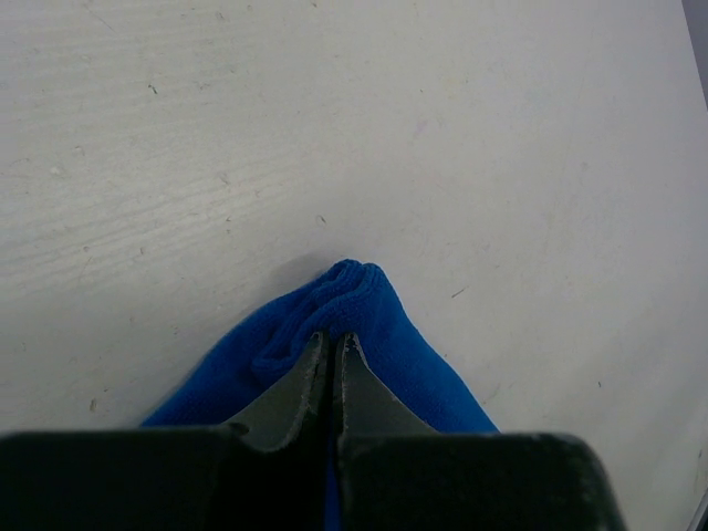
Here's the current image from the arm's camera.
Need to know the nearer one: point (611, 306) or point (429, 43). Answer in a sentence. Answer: Point (429, 43) is in front.
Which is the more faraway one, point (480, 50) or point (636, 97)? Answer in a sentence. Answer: Point (636, 97) sits farther back.
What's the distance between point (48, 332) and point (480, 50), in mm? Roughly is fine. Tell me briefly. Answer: Looks like 242 millimetres.
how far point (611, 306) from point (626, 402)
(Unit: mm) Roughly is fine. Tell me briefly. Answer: Roughly 68 millimetres in a straight line.
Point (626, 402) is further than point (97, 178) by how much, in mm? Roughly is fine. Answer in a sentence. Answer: That's about 165 millimetres.
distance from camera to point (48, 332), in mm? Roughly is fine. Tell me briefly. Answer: Somewhere near 124 millimetres.
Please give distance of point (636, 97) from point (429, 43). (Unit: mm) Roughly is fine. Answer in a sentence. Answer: I'd say 223 millimetres.
